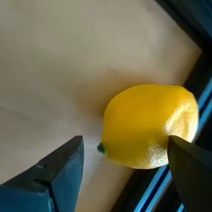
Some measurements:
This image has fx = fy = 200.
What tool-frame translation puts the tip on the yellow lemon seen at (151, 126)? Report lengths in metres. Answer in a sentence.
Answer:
The hand-frame displacement from the fingertips to the yellow lemon seen at (151, 126) is 0.013 metres to the right, 0.011 metres up and 0.000 metres forward.
